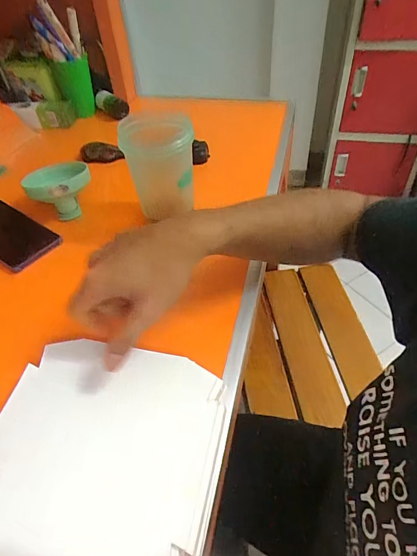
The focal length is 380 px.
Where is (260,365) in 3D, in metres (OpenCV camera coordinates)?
(0.114, 0.193, 0.845)

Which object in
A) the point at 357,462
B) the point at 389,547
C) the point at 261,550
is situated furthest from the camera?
the point at 261,550

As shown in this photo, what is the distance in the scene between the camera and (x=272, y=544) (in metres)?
0.58

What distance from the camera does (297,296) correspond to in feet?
3.35

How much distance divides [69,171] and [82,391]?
0.36m

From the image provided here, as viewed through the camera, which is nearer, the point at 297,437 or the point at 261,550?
the point at 261,550

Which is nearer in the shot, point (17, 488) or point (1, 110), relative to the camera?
point (17, 488)

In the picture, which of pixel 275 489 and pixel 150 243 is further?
pixel 275 489

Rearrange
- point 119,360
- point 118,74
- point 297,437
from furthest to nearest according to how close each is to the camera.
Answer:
point 118,74 > point 297,437 > point 119,360

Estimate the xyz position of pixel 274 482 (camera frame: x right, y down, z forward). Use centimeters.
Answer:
(10.9, 33.8, 63.1)

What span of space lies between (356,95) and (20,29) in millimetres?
1086

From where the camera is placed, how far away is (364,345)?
1048mm

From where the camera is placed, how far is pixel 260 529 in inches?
23.39

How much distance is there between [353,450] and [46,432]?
0.818ft

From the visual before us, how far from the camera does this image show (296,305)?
1.03 m

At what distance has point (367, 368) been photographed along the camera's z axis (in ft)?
3.48

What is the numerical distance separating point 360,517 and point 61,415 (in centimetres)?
24.6

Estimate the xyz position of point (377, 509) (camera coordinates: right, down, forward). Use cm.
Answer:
(10.8, 14.8, 24.5)

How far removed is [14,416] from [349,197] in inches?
15.49

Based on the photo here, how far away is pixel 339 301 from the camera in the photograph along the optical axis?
3.281 feet

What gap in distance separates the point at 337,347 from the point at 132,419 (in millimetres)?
834

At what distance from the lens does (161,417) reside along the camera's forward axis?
0.34m

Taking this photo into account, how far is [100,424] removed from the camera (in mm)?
335
